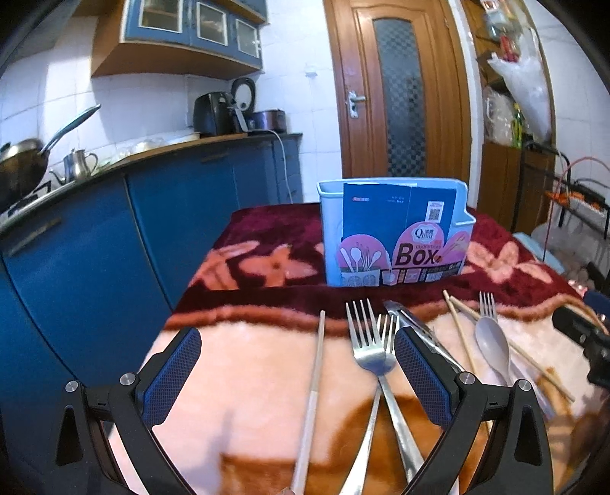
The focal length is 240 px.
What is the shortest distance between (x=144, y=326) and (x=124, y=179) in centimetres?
40.6

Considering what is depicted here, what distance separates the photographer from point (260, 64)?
46.45 inches

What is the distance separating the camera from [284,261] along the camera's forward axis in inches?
12.73

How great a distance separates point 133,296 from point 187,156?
1.464ft

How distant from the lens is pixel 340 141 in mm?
1353

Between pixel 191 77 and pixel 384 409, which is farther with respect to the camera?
pixel 191 77

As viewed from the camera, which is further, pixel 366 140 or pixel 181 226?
pixel 366 140

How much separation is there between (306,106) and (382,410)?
1.63 metres

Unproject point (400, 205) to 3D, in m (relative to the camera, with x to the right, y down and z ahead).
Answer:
(0.096, -0.053, 0.206)

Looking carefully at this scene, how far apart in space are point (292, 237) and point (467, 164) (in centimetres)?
142.7

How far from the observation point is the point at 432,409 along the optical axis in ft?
0.20

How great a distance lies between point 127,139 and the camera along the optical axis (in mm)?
783

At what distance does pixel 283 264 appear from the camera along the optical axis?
12.62 inches

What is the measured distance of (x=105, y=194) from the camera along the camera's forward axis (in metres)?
0.40

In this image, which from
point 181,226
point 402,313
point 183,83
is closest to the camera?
point 402,313

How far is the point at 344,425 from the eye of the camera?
5.03 inches

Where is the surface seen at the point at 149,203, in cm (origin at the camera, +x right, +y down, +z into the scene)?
(-40.9, -15.5, 53.3)

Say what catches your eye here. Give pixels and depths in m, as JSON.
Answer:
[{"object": "blanket-covered table", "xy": [243, 366], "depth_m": 0.179}, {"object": "pale chopstick", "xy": [314, 385], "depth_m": 0.157}, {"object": "spoon", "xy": [491, 348], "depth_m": 0.147}]
